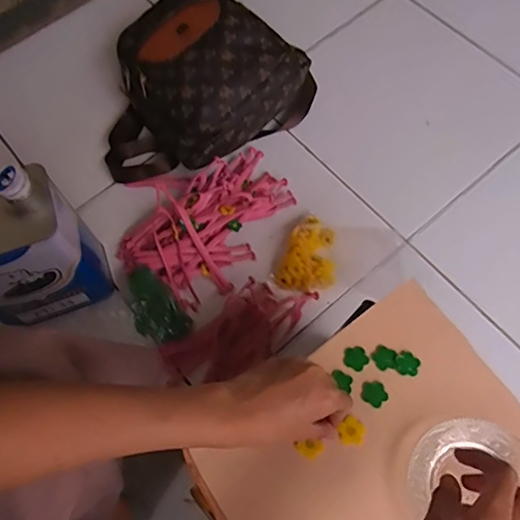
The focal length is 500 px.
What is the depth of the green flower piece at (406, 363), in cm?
48.0
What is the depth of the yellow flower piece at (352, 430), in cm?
45.8
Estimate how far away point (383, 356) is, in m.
0.481
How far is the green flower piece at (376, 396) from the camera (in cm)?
47.7
